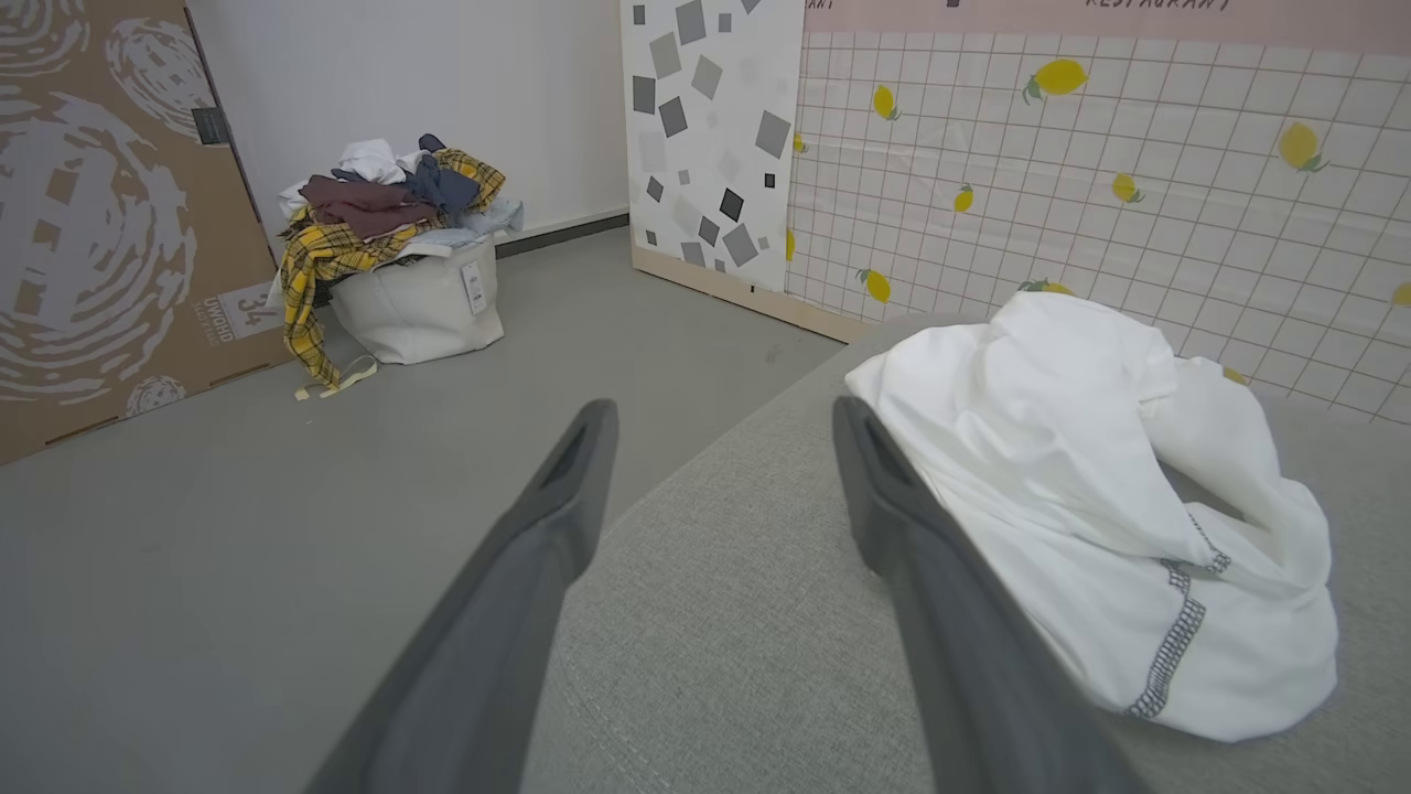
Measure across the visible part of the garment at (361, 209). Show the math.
True size ≈ 22.4 cm
Edge pixels: (309, 203), (428, 218)
Size in the image = sqrt((428 - 309)^2 + (218 - 203)^2) = 120 px
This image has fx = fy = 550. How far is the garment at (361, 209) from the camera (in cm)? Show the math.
Distance from the camera = focal length * true size / size in the image = 550 * 22.4 / 120 = 102.7 cm
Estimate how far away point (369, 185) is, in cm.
102.8
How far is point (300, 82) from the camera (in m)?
1.276
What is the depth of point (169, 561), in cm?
79.5
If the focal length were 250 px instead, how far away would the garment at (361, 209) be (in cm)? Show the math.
Distance from the camera = focal length * true size / size in the image = 250 * 22.4 / 120 = 46.7 cm
